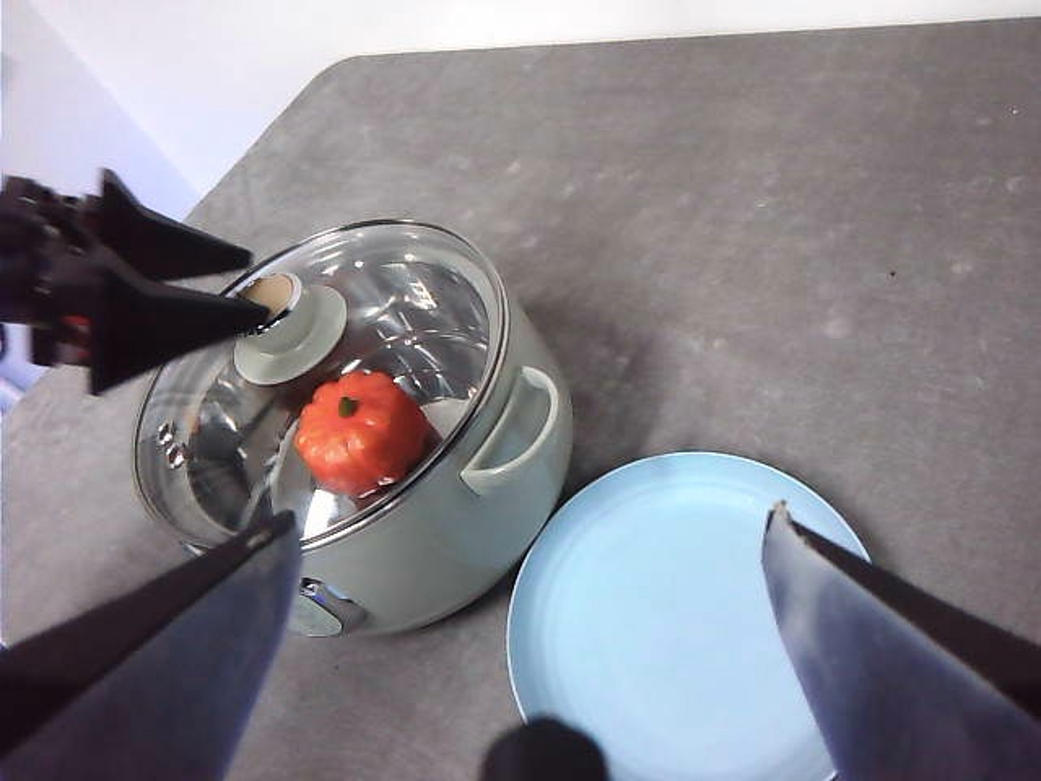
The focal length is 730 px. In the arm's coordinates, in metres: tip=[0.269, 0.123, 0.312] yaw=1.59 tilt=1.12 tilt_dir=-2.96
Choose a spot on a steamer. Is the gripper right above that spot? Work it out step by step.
Steamer: at (409, 490)
Where the gripper would land: below the picture
Offset right in the picture: about -0.113 m
Offset up in the picture: about 0.132 m
Picture right, in the arm's axes = (cos(yaw), sin(yaw)) = (cos(1.59), sin(1.59)) = (-0.019, 1.000)
Picture up, in the arm's axes = (-sin(yaw), cos(yaw)) = (-1.000, -0.019)
Move = offset right * picture right + offset up * picture up = -0.113 * (-0.019, 1.000) + 0.132 * (-1.000, -0.019) = (-0.130, -0.116) m
New position = tip + move = (0.269, 0.123) + (-0.130, -0.116) = (0.139, 0.007) m
Length of the move = sqrt((-0.130)^2 + (-0.116)^2) = 0.174 m
Lined up (within 0.02 m)? 0.174 >= 0.02, so no
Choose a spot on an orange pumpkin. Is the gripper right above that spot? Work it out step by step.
Orange pumpkin: at (361, 430)
Where the gripper would land: below the picture
Offset right in the picture: about -0.169 m
Offset up in the picture: about 0.206 m
Picture right, in the arm's axes = (cos(yaw), sin(yaw)) = (cos(1.59), sin(1.59)) = (-0.019, 1.000)
Picture up, in the arm's axes = (-sin(yaw), cos(yaw)) = (-1.000, -0.019)
Move = offset right * picture right + offset up * picture up = -0.169 * (-0.019, 1.000) + 0.206 * (-1.000, -0.019) = (-0.203, -0.173) m
New position = tip + move = (0.269, 0.123) + (-0.203, -0.173) = (0.066, -0.050) m
Length of the move = sqrt((-0.203)^2 + (-0.173)^2) = 0.267 m
Lined up (within 0.02 m)? 0.267 >= 0.02, so no
